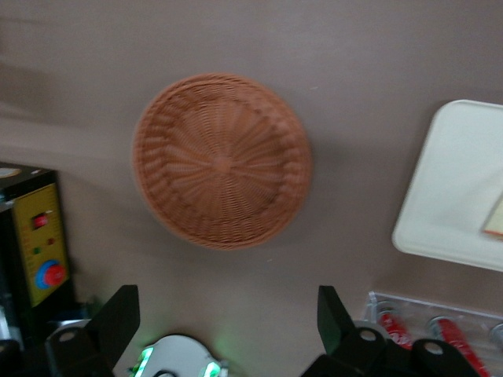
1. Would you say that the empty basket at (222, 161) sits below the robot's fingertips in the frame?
no
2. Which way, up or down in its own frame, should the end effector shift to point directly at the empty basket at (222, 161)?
up
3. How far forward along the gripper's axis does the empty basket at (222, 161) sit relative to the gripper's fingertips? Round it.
about 39 centimeters
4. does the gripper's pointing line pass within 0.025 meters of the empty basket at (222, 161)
no
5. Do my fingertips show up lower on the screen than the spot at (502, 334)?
no
